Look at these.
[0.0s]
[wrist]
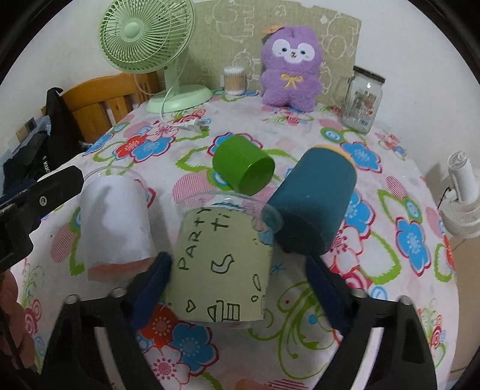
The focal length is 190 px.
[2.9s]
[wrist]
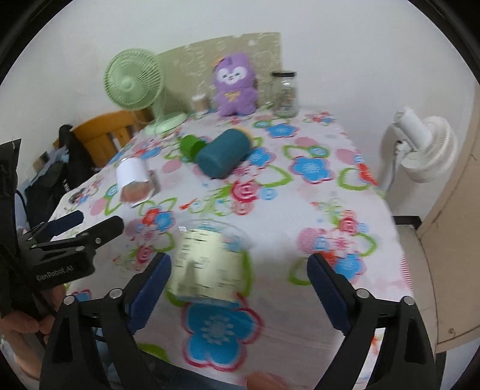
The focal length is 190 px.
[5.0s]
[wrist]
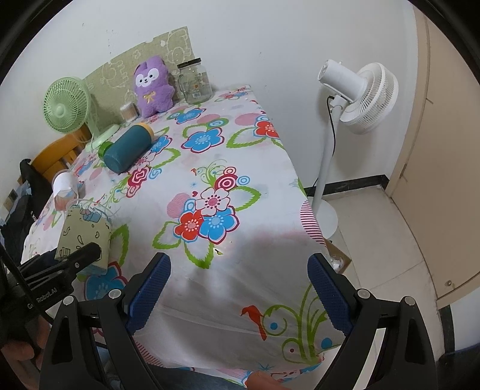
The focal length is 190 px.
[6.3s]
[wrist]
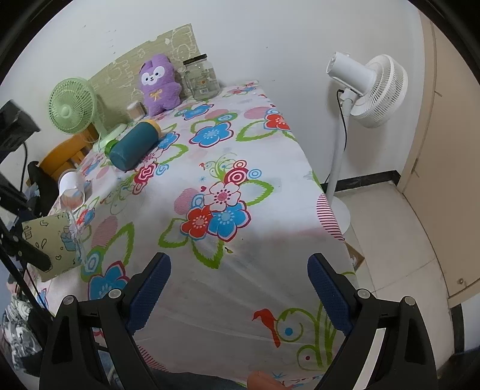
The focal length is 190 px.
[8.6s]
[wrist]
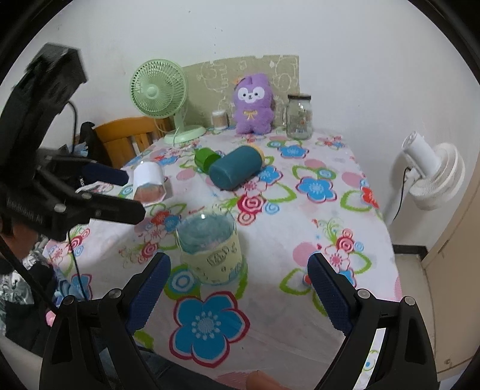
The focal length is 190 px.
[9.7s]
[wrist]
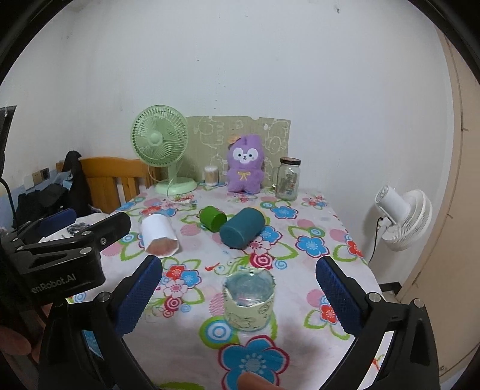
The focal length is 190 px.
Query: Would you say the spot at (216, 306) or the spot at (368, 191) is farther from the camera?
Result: the spot at (368, 191)
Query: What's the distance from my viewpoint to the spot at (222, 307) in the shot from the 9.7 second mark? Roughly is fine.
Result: about 0.25 m
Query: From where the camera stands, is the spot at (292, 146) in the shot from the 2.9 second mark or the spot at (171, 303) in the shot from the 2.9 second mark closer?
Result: the spot at (171, 303) in the shot from the 2.9 second mark
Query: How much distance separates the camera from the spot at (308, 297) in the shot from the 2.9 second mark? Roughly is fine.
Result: about 0.17 m
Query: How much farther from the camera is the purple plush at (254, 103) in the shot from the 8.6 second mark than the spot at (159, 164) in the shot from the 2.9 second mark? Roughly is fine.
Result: 0.13 m
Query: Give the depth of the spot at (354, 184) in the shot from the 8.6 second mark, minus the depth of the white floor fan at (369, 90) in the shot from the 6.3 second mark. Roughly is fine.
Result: -0.05 m
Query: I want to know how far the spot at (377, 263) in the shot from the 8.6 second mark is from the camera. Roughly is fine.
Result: about 0.19 m
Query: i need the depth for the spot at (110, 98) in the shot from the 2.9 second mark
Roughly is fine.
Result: about 0.43 m
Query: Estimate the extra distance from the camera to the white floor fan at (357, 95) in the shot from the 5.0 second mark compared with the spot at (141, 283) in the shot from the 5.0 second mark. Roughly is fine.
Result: about 0.35 m
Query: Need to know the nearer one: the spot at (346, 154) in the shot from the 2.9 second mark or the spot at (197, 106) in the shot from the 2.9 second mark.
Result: the spot at (346, 154) in the shot from the 2.9 second mark
